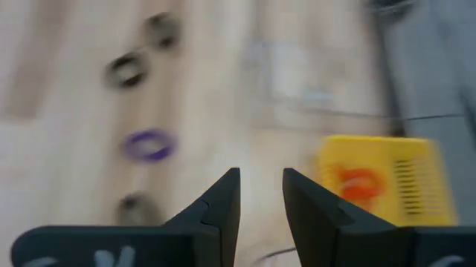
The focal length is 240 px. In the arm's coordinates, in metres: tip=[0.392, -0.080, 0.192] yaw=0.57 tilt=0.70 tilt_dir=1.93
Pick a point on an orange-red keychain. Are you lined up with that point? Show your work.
Orange-red keychain: at (359, 183)
Going straight down, the gripper lands at: (219, 201)
Gap right in the image ~ 0.189 m
Gap up in the image ~ 0.026 m
Image right, in the arm's axes = (cos(yaw), sin(yaw)) = (cos(0.57), sin(0.57)) = (0.842, 0.540)
Image up, in the arm's axes = (-sin(yaw), cos(yaw)) = (-0.540, 0.842)
Move = gap right * image right + gap up * image up = 0.189 * (0.842, 0.540) + 0.026 * (-0.540, 0.842) = (0.145, 0.124) m
Target = tip + move = (0.392, -0.080) + (0.145, 0.124) = (0.537, 0.044) m
Distance to move = sqrt(0.145**2 + 0.124**2) = 0.191 m
Lined up (within 0.02 m)? 0.191 >= 0.02, so no
